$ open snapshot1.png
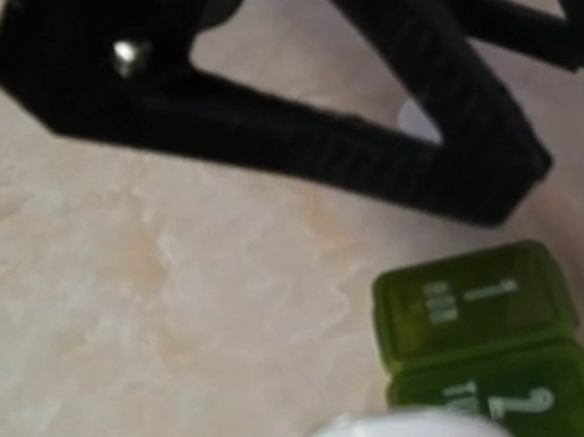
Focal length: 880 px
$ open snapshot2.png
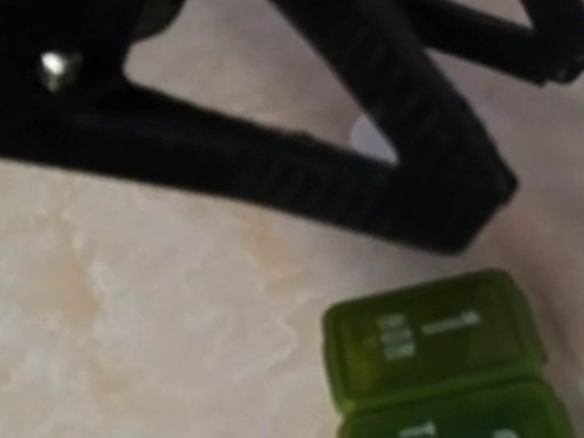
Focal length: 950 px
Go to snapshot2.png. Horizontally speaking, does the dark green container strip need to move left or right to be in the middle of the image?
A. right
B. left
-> B. left
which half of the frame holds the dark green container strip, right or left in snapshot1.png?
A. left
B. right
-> B. right
